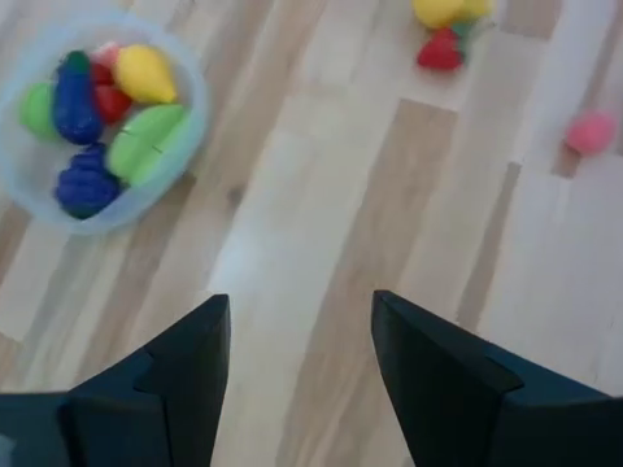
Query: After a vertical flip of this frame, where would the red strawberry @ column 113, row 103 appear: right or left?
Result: Left.
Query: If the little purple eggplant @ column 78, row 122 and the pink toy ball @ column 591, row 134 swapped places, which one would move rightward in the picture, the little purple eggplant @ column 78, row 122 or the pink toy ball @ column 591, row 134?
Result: The little purple eggplant.
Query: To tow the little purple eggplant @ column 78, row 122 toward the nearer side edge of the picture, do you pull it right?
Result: No.
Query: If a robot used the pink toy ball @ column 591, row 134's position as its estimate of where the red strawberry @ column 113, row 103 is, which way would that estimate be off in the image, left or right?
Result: Right.
